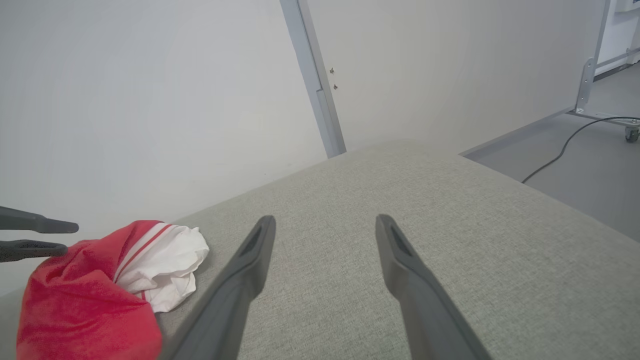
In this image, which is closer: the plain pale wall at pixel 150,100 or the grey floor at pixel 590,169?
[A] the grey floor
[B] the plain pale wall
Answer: [B]
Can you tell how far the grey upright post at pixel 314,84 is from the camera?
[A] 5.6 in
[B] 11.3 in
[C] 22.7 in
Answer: [C]
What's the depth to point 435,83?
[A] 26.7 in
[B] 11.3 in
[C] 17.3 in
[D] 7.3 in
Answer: [A]
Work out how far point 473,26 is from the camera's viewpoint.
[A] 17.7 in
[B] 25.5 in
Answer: [B]
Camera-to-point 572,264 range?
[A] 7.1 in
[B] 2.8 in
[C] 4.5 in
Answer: [A]
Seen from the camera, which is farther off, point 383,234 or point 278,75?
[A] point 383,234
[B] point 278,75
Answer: [B]
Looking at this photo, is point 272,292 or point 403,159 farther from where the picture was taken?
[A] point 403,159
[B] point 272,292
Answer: [A]
